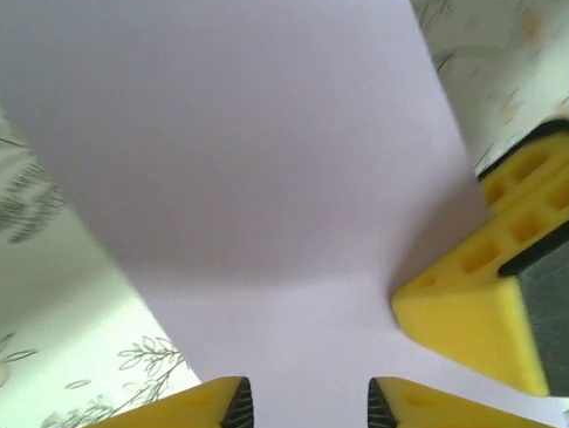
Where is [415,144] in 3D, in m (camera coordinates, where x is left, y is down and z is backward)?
(-0.031, -0.017, -0.109)

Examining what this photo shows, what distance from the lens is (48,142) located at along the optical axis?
0.388 feet

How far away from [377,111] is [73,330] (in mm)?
100

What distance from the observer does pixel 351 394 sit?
142mm

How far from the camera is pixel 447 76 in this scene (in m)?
0.18

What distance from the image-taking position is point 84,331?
0.419ft

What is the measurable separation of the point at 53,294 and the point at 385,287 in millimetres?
90

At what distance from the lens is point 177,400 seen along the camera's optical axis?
0.08 meters

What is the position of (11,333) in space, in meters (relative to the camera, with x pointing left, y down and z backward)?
(0.071, 0.031, -0.120)

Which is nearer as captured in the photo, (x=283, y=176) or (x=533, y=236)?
(x=533, y=236)

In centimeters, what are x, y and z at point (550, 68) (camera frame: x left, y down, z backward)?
(-12.4, -6.8, -20.8)

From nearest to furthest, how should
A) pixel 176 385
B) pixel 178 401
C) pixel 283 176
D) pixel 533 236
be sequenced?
pixel 178 401 < pixel 533 236 < pixel 283 176 < pixel 176 385

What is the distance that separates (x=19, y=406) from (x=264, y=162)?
9.2 cm

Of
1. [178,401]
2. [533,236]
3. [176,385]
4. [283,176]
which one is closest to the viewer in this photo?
[178,401]

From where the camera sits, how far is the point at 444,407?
7.2 cm

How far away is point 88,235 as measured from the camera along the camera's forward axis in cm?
12.7

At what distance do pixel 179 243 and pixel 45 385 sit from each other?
2.07 inches

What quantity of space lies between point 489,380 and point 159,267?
10.5 centimetres

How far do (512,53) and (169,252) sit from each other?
168 millimetres

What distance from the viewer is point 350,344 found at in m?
0.13

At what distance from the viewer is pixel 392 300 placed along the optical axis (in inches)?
4.89

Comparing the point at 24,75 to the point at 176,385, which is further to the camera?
the point at 176,385
